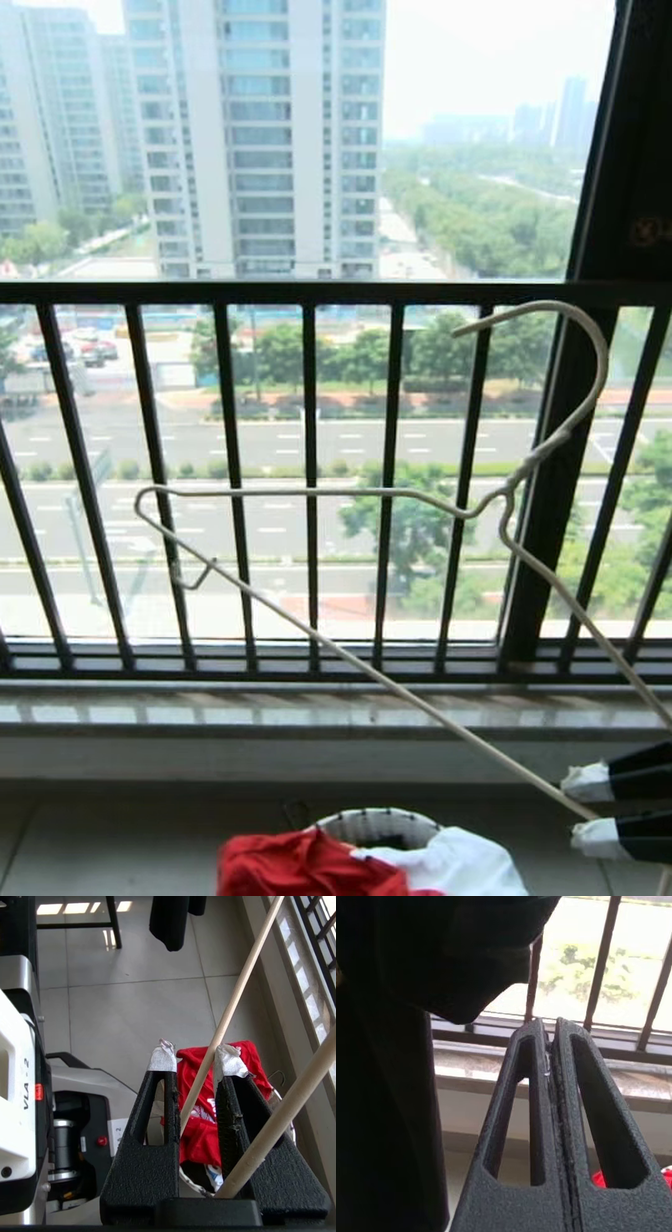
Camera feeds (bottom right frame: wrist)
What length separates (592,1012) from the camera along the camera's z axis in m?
1.10

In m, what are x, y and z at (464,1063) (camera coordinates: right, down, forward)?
(-0.092, -0.002, 1.160)

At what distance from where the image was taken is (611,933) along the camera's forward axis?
961mm

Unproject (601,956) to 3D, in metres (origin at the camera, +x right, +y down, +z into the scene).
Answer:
(0.189, -0.212, 0.998)

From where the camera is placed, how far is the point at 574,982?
3.579 ft

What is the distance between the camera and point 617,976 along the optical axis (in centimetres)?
106.7

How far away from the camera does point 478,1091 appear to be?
1.15m

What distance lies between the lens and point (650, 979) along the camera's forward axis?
1.06m

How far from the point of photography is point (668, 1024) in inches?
45.39

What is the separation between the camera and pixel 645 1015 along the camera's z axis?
44.67 inches

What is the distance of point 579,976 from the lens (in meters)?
1.08
